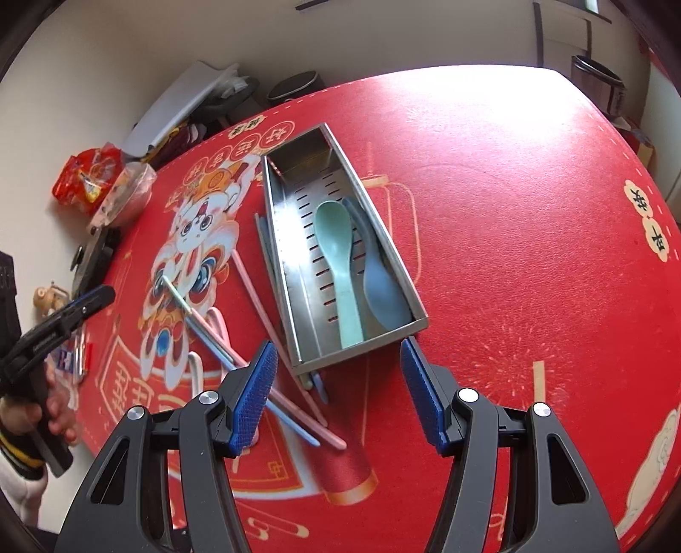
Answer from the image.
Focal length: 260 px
Query: ok so the pink chopstick at (235,254) and the blue spoon at (386,300), which one is further away from the camera in this shot
Result: The pink chopstick.
Query: For a two-finger grasp, how wide is the perforated stainless steel tray? Measure in millimetres.
Result: Approximately 98 millimetres.
Query: How far away does the perforated stainless steel tray sit from the point where this was shot? Measure in millimetres.
Result: Approximately 321 millimetres.
